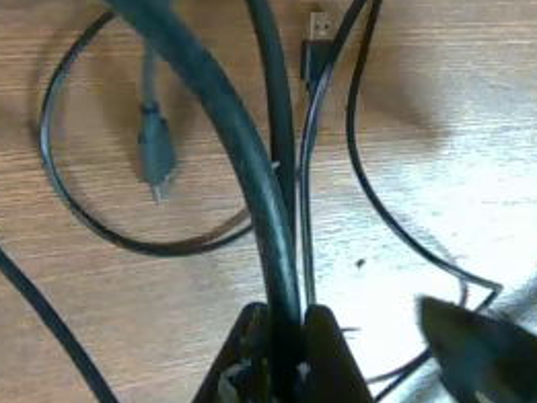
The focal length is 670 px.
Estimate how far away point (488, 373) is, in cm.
20.6
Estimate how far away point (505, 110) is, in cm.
33.8
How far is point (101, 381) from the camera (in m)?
0.288
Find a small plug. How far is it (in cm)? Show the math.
Pixel: (157, 134)
Edge pixels: (151, 105), (163, 197)
Size in the image = sqrt((163 - 151)^2 + (197 - 105)^2) = 93 px
Real size: about 4.0 cm
Distance from the camera = focal length * real size / size in the image = 670 * 4.0 / 93 = 28.8 cm
